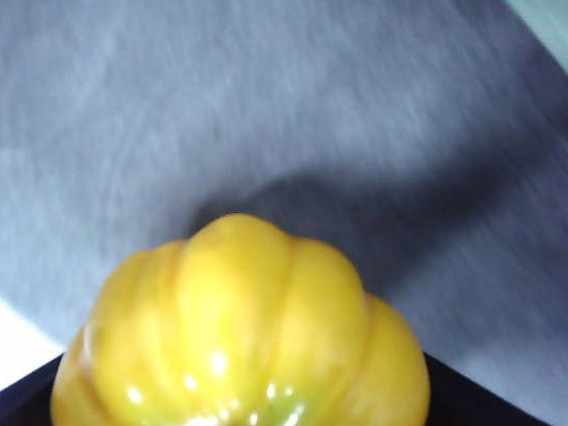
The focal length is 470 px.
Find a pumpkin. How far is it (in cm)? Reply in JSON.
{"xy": [243, 354], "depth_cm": 8.1}
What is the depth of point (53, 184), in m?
0.135
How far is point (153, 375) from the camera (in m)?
0.082
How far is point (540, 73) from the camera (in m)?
0.110
